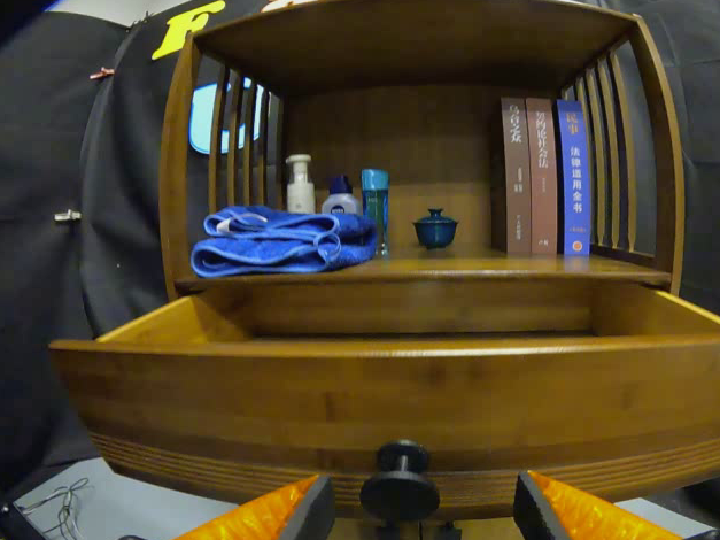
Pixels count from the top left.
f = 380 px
Give me the range from the camera to the countertop located at column 486, row 267.
Answer: 34.7 cm
I need to know which is nearer the camera, the wooden drawer located at column 419, row 396 or the surface at column 203, row 82.
Answer: the wooden drawer located at column 419, row 396
Find the distance between the surface at column 314, row 157 and the camera.
Answer: 68.9 cm
does the small blue lidded cup located at column 435, row 229 sit closer to the lens than the surface at column 294, row 367 does
Answer: no
Need depth of the folded blue towel located at column 279, row 241 from the camera.
Answer: 37.6 cm
is the surface at column 660, row 271 nearer to camera compared to the surface at column 511, row 308
Answer: yes
Guess how far the surface at column 528, row 318 is from the lens.
Answer: 44.2 cm
Camera distance of the surface at column 449, row 175?
Answer: 64.4 cm
